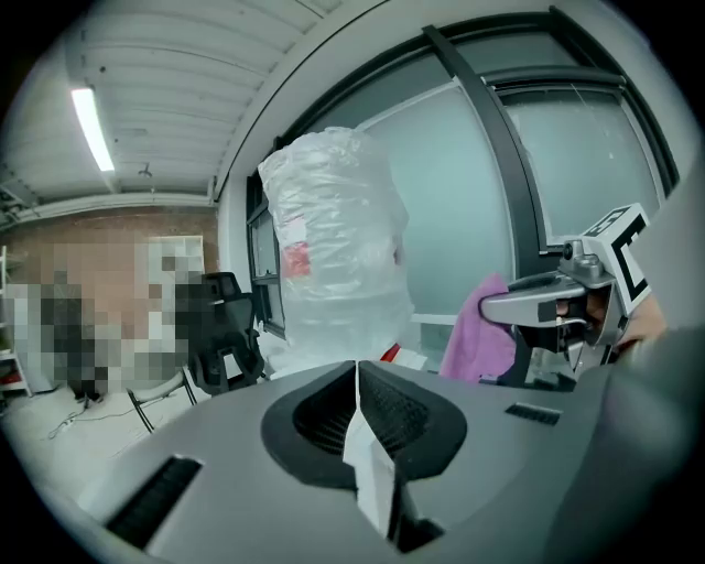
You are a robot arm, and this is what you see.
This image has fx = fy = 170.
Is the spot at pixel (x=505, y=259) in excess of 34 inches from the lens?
No
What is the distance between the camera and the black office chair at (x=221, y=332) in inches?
The black office chair at (x=221, y=332) sits about 33.4 inches away.
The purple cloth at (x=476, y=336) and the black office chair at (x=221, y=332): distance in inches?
The distance is about 47.6 inches.
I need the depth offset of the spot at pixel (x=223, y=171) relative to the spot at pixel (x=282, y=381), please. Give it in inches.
69.3 inches.
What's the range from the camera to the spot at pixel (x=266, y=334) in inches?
Roughly 73.3 inches from the viewpoint.
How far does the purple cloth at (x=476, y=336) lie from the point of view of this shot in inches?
The depth is 5.6 inches.
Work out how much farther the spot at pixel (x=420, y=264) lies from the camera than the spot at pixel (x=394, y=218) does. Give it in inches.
I'd say 19.2 inches.
